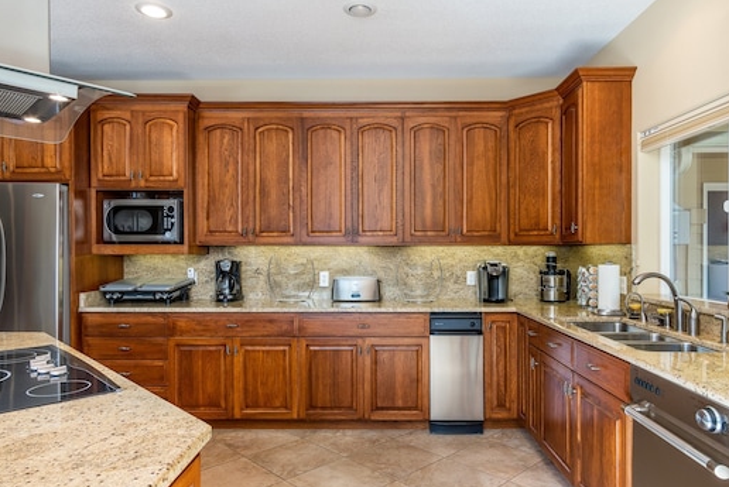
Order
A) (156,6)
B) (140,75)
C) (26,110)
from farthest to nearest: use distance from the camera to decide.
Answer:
1. (140,75)
2. (156,6)
3. (26,110)

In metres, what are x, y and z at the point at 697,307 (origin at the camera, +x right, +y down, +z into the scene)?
(1.65, 0.32, 2.25)

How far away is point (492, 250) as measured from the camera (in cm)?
385

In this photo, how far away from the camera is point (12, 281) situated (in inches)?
125

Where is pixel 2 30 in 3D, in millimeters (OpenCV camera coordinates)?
(-1255, -739, 1663)

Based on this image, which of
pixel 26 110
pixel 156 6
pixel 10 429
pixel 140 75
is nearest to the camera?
pixel 10 429

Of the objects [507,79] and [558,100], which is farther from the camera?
[507,79]

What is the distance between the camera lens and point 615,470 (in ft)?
6.26

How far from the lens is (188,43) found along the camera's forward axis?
324cm

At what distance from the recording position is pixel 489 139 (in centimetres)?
358

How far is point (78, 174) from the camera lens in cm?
344

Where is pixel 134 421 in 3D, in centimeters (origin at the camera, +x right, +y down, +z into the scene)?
(-55, 43, 112)

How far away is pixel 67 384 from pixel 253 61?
9.16ft

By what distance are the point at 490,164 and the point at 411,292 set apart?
3.98 feet

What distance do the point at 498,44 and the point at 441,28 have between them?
473 mm

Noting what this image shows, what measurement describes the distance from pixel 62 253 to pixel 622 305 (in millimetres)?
3748

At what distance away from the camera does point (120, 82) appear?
3.99m

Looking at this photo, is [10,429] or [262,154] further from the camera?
[262,154]

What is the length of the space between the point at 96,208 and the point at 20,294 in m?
0.78

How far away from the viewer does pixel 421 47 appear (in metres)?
3.28

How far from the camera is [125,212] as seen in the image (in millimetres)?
3570

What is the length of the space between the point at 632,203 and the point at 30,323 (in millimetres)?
4029

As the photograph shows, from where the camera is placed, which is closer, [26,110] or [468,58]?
[26,110]
